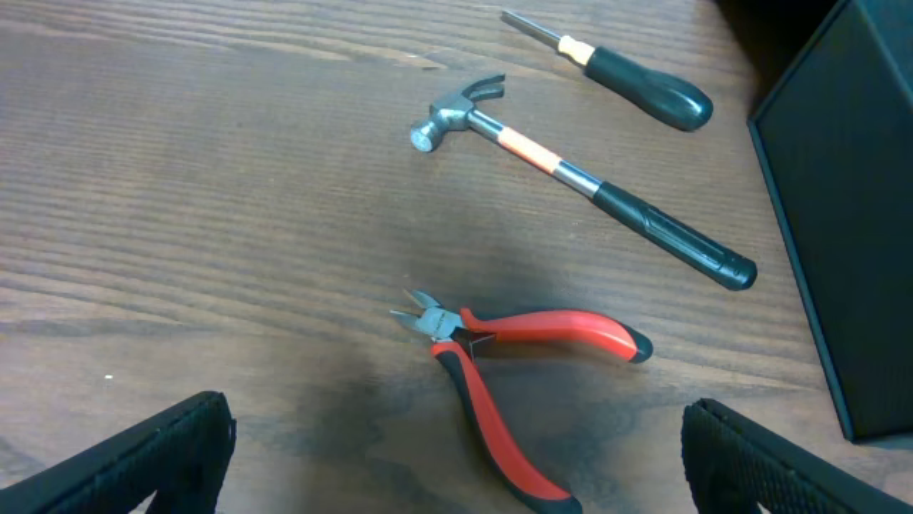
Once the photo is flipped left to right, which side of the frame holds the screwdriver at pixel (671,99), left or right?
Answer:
left
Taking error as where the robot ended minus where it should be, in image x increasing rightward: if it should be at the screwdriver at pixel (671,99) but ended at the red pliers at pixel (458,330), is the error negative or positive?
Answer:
negative
